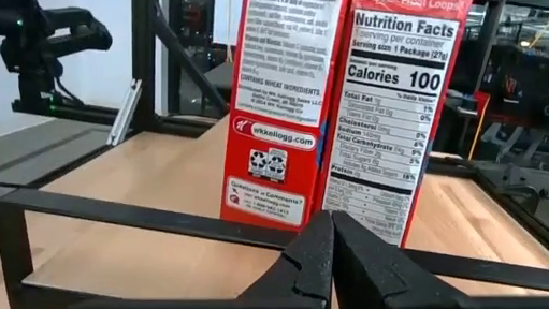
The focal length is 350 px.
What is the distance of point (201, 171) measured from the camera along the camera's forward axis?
0.546 m

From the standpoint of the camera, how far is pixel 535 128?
212.8cm

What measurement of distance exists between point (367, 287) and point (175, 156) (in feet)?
1.798

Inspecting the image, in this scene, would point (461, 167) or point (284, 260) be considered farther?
point (461, 167)

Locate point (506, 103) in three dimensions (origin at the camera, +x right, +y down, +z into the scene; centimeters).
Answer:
(145.7, -32.2, 207.4)

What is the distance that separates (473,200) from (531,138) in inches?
127.89

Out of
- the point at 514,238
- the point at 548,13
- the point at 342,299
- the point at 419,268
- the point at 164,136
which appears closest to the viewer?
the point at 419,268

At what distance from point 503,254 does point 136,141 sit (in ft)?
1.961

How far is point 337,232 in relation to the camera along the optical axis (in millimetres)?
88

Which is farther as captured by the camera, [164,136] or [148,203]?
[164,136]

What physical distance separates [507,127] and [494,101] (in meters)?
1.340

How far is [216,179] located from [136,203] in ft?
0.409

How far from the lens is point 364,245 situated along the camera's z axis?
0.254 feet

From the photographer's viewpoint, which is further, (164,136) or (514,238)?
(164,136)

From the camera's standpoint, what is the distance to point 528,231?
0.520 metres

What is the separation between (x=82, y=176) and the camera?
0.481m

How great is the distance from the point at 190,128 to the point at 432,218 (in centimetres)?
49.6

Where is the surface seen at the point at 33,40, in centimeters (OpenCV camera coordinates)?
(-49.9, -23.7, 76.8)

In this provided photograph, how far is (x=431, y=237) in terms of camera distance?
18.14 inches

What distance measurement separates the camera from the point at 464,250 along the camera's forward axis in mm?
444

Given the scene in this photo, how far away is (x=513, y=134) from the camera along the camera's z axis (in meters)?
3.127

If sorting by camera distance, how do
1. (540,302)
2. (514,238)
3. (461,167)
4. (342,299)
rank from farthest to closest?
(461,167) → (514,238) → (342,299) → (540,302)

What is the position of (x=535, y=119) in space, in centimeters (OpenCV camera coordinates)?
(167.2, -22.6, 209.5)
